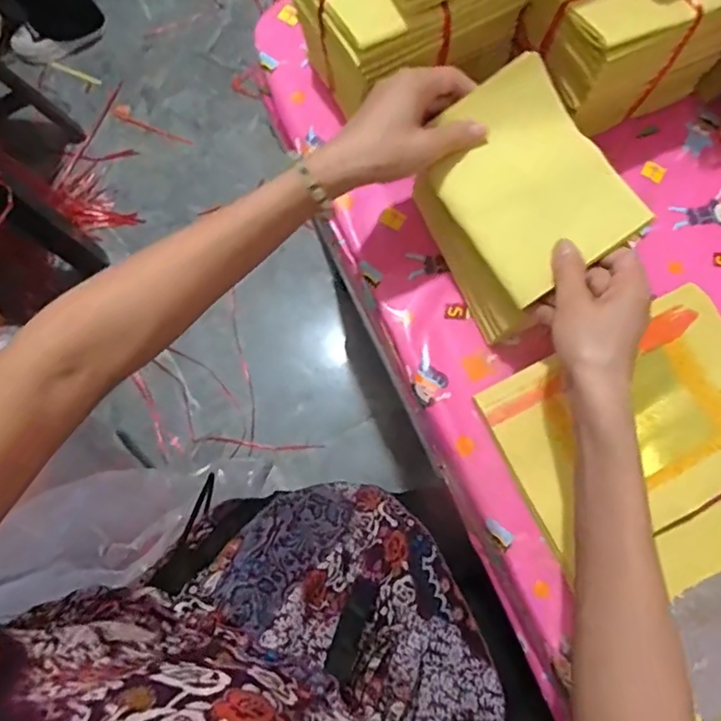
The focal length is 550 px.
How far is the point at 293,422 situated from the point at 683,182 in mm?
914

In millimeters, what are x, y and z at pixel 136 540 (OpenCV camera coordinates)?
(-271, 218, 698)

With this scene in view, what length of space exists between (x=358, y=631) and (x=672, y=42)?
564 millimetres

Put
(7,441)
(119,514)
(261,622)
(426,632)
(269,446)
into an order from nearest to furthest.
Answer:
1. (7,441)
2. (261,622)
3. (426,632)
4. (119,514)
5. (269,446)

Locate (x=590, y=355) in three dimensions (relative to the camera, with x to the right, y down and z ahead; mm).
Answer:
(144, -4, 336)

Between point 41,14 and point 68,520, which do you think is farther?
point 41,14

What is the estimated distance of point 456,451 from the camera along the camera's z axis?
470 mm

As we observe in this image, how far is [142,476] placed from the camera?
0.724 m

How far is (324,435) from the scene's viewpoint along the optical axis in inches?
48.77

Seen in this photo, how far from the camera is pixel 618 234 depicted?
382 mm

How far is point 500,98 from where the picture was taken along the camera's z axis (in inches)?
15.99

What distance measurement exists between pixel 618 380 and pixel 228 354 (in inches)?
40.77

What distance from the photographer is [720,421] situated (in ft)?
1.466

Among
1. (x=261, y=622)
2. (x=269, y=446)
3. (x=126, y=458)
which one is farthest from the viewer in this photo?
(x=269, y=446)

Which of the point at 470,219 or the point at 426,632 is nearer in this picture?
the point at 470,219

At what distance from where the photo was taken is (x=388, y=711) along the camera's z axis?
485 millimetres

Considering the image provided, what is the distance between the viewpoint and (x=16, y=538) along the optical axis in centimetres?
60.0

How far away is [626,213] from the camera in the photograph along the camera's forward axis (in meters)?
0.381

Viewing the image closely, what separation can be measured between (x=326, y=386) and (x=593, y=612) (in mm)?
956

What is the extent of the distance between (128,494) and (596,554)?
576 mm

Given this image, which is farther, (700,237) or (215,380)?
(215,380)

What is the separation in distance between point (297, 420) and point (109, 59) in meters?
1.062

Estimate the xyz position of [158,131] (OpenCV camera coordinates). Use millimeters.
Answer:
(-496, -568, 1367)
